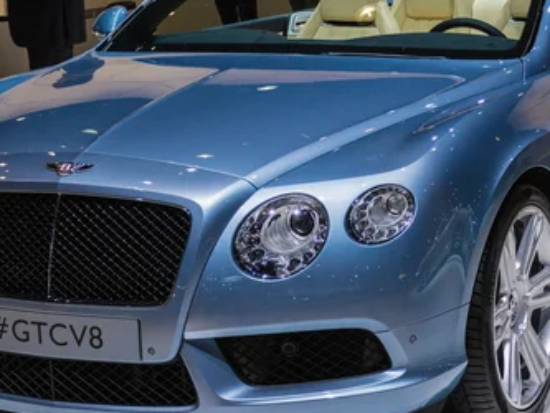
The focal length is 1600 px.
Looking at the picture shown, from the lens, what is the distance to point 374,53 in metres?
4.31

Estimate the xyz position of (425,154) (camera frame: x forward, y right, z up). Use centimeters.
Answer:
(340, 32, 11)

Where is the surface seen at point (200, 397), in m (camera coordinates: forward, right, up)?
(3.31, -0.15, -0.39)

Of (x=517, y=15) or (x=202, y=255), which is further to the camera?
(x=517, y=15)

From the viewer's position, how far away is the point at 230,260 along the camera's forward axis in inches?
127

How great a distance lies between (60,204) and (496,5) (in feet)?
6.07

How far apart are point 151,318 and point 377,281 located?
0.47 meters

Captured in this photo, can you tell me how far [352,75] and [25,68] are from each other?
7.18 meters

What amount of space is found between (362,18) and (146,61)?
720 millimetres

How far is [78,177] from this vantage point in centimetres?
340

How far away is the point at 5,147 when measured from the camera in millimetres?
3609

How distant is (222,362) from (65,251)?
41cm

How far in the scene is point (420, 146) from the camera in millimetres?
3434

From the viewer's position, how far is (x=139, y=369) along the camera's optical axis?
338 centimetres

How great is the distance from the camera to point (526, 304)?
3.77 m

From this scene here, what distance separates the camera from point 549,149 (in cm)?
383

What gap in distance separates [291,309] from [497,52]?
4.06 feet

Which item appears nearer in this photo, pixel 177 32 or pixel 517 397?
pixel 517 397

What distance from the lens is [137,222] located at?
334cm

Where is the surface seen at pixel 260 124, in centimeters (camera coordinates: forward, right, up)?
(358, -3, 18)
